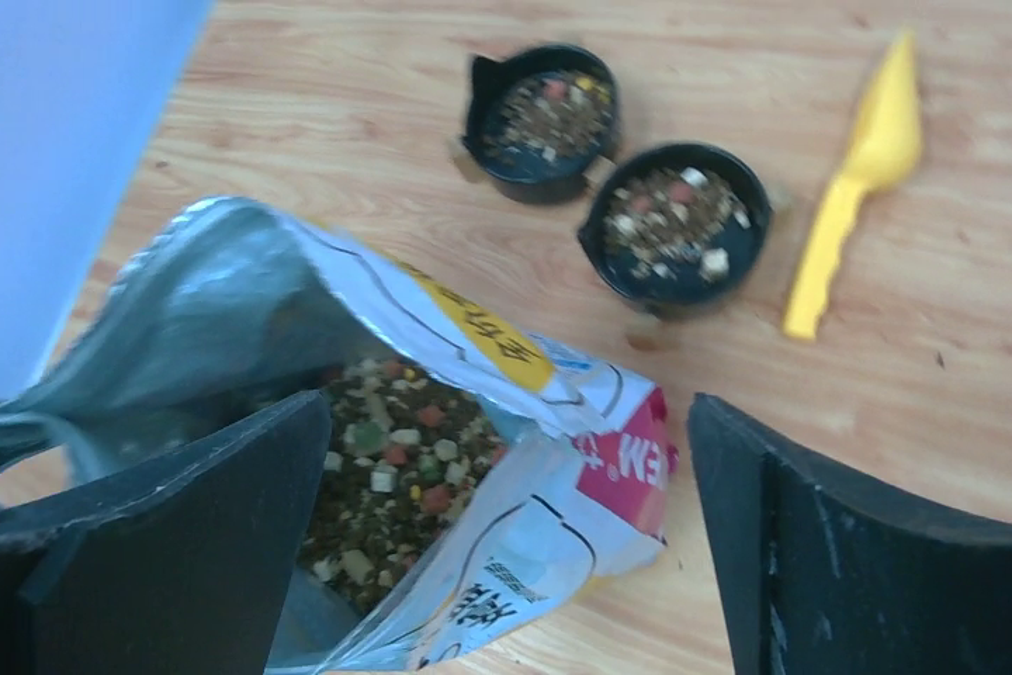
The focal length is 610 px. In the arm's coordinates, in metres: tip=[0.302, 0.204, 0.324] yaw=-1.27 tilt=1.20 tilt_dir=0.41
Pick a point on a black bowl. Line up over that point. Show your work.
Black bowl: at (534, 182)
Going straight down, the gripper lands at: (641, 485)
Error right in the picture ~ -0.062 m
Error up in the picture ~ 0.225 m
Picture right, in the arm's axes = (cos(yaw), sin(yaw)) = (cos(-1.27), sin(-1.27)) = (0.296, -0.955)
Picture up, in the arm's axes = (-sin(yaw), cos(yaw)) = (0.955, 0.296)
Move = error right * picture right + error up * picture up = -0.062 * (0.296, -0.955) + 0.225 * (0.955, 0.296) = (0.197, 0.126) m
Goal = tip + move = (0.302, 0.204) + (0.197, 0.126) = (0.499, 0.330) m
Length of the move = sqrt(0.197**2 + 0.126**2) = 0.234 m
Lined up before moving (within 0.02 m)? 0.234 >= 0.02, so no
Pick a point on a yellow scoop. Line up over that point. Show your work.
Yellow scoop: at (886, 134)
Going straight down, the gripper lands at: (641, 485)
Error right in the picture ~ 0.181 m
Error up in the picture ~ 0.220 m
Picture right, in the arm's axes = (cos(yaw), sin(yaw)) = (cos(-1.27), sin(-1.27)) = (0.296, -0.955)
Picture up, in the arm's axes = (-sin(yaw), cos(yaw)) = (0.955, 0.296)
Move = error right * picture right + error up * picture up = 0.181 * (0.296, -0.955) + 0.220 * (0.955, 0.296) = (0.264, -0.108) m
Goal = tip + move = (0.302, 0.204) + (0.264, -0.108) = (0.566, 0.096) m
Length of the move = sqrt(0.264**2 + (-0.108)**2) = 0.285 m
Lined up before moving (within 0.02 m)? 0.285 >= 0.02, so no
